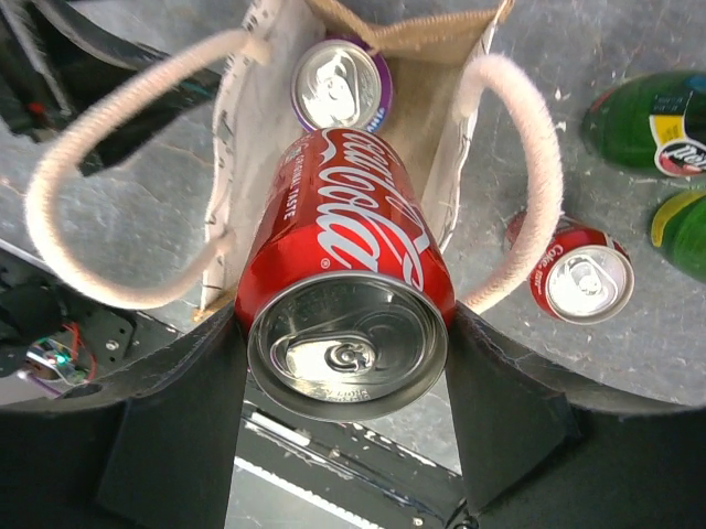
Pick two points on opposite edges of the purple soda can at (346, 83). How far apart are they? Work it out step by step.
True size ≈ 6.0 cm
Endpoints: (291, 83), (391, 84)
Size in the image = √((391 − 291)² + (84 − 83)²) = 100 px
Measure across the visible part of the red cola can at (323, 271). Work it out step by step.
True size ≈ 5.9 cm
Endpoints: (248, 259), (453, 293)
Size in the image = √((453 − 248)² + (293 − 259)²) = 208 px
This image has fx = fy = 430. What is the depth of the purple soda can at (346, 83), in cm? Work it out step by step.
Depth = focal length × true size ÷ size in the image = 430 × 6.0 ÷ 100 = 25.8 cm
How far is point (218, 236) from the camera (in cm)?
26.5
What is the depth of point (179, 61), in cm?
18.8
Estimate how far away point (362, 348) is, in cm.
11.7
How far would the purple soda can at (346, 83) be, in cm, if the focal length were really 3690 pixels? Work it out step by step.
Depth = focal length × true size ÷ size in the image = 3690 × 6.0 ÷ 100 = 221.4 cm
